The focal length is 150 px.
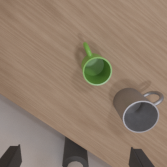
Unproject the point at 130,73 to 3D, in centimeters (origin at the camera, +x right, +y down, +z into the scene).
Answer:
(13.3, -3.0, 43.3)

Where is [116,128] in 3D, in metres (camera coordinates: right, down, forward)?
(0.105, 0.143, 0.483)

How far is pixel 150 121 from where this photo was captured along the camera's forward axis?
0.390 m

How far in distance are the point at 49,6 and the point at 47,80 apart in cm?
19.5

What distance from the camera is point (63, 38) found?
0.396 meters

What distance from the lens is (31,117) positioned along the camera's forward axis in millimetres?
590

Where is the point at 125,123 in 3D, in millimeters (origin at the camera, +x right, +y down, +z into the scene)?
(107, 103, 389)

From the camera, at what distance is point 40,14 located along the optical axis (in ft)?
1.233

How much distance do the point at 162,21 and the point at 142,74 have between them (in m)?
0.145

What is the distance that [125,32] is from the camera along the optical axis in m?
0.401

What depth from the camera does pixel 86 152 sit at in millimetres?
537

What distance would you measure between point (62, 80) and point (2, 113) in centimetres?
25.9

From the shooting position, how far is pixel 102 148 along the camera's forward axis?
0.503 m

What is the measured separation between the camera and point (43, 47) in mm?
400

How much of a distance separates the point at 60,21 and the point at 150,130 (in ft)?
1.415

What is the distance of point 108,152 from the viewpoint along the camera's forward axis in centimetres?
50.9

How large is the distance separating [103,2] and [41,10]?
0.159 meters
